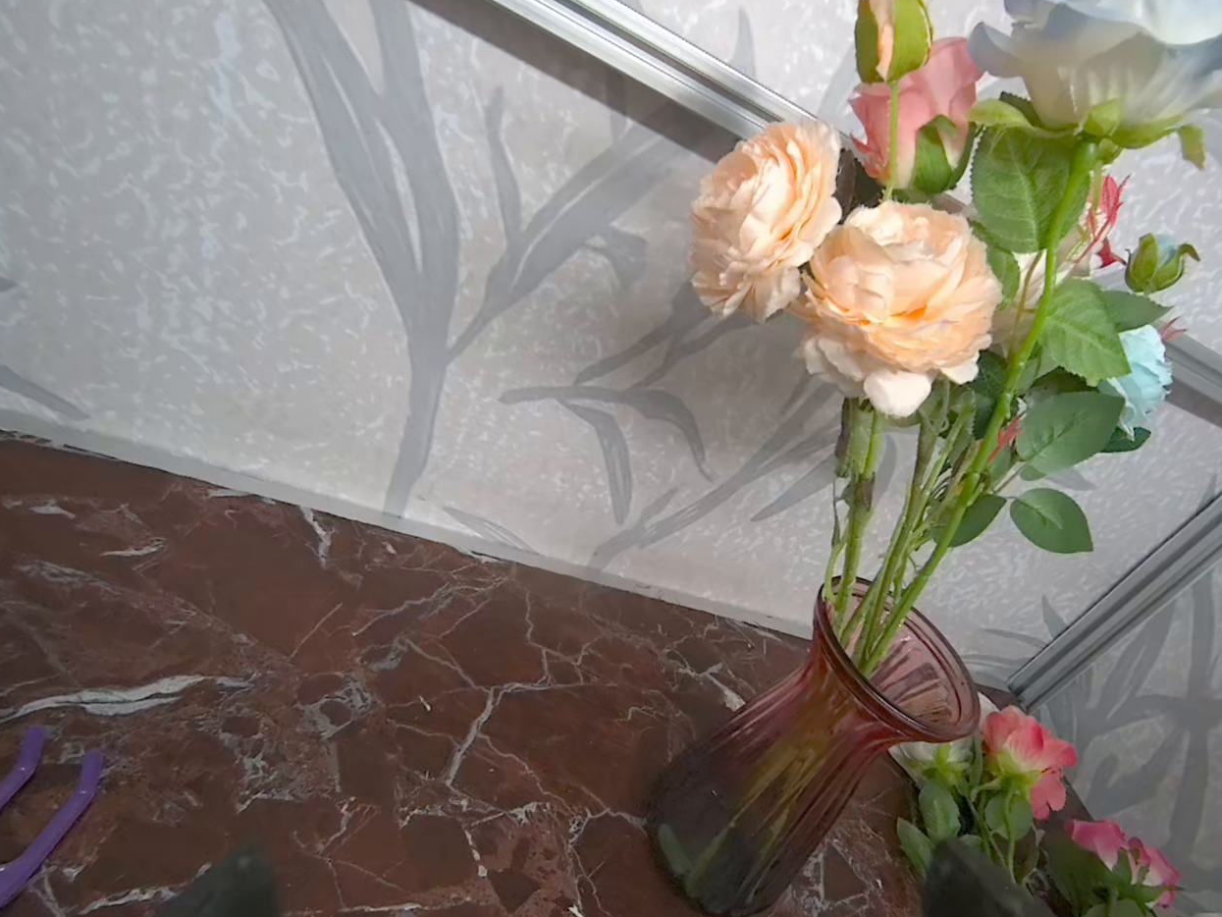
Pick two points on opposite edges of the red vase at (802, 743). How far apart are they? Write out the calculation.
Actual size ≈ 22.5 cm
Opposite edges: (663, 864), (935, 629)
Size in pixels = √((935 − 663)² + (864 − 629)²) = 359 px
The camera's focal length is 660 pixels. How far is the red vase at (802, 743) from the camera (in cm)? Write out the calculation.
Distance = focal length × actual size / size in pixels = 660 × 22.5 / 359 = 41.4 cm
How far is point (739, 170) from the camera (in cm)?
26.4
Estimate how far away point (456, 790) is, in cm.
42.8
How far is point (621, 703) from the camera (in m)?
0.54
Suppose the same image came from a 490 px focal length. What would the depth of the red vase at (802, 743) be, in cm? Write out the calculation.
Distance = focal length × actual size / size in pixels = 490 × 22.5 / 359 = 30.7 cm
